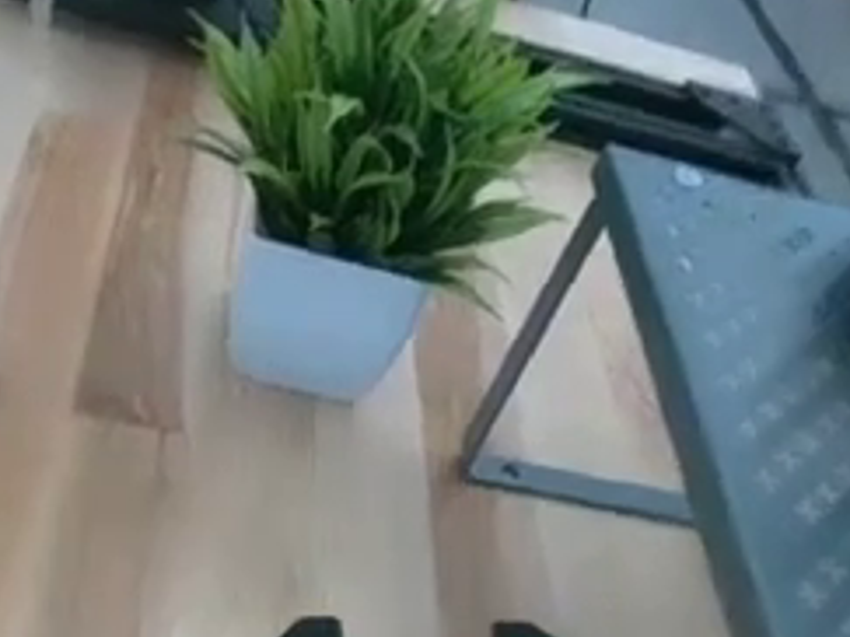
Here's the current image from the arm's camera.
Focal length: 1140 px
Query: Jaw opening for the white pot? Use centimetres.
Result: Approximately 6.3 centimetres.
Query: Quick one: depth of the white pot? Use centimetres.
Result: Approximately 40.2 centimetres.
